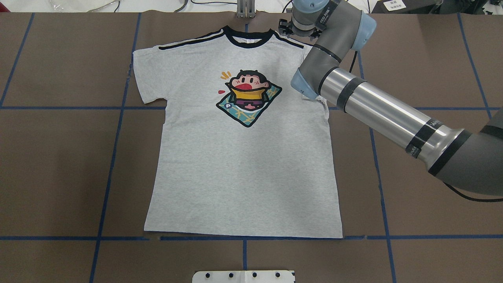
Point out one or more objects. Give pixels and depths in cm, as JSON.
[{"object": "aluminium frame post", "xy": [245, 8], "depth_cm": 99.2}]
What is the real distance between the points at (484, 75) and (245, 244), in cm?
99.2
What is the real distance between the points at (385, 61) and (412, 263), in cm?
65.6
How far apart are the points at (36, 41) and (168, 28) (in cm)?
46.7
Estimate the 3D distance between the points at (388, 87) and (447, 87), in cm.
19.9
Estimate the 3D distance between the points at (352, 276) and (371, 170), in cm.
30.1
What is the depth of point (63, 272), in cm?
71.7
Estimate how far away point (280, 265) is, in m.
0.734
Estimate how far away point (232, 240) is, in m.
0.757
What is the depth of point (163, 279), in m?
0.717
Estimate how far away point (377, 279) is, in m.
0.727
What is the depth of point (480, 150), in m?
0.433
